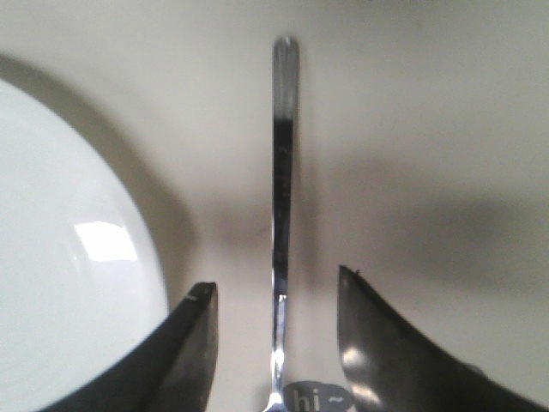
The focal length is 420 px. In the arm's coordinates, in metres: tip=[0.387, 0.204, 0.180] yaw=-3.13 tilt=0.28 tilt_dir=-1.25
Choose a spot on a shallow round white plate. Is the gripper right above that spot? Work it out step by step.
Shallow round white plate: pixel (82, 293)
Spot straight below the gripper: (293, 259)
Gap right in the picture: about -0.088 m
Gap up in the picture: about -0.013 m
Picture right, in the arm's axes = (cos(yaw), sin(yaw)) = (cos(-3.13), sin(-3.13)) = (-1.000, -0.012)
Picture up, in the arm's axes = (-sin(yaw), cos(yaw)) = (0.012, -1.000)
Move = gap right * picture right + gap up * picture up = -0.088 * (-1.000, -0.012) + (-0.013) * (0.012, -1.000) = (0.088, 0.014) m
New position = tip + move = (0.387, 0.204) + (0.088, 0.014) = (0.475, 0.218) m
Distance to move = sqrt(0.088^2 + 0.014^2) = 0.089 m
Lined up (within 0.02 m)? 0.089 >= 0.02, so no
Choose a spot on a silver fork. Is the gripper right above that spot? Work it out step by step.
Silver fork: pixel (285, 51)
Spot straight below the gripper: (293, 259)
Gap right in the picture: about -0.001 m
Gap up in the picture: about 0.082 m
Picture right, in the arm's axes = (cos(yaw), sin(yaw)) = (cos(-3.13), sin(-3.13)) = (-1.000, -0.012)
Picture up, in the arm's axes = (-sin(yaw), cos(yaw)) = (0.012, -1.000)
Move = gap right * picture right + gap up * picture up = -0.001 * (-1.000, -0.012) + 0.082 * (0.012, -1.000) = (0.002, -0.082) m
New position = tip + move = (0.387, 0.204) + (0.002, -0.082) = (0.389, 0.122) m
Distance to move = sqrt(0.002^2 + (-0.082)^2) = 0.082 m
Lined up (within 0.02 m)? 0.082 >= 0.02, so no
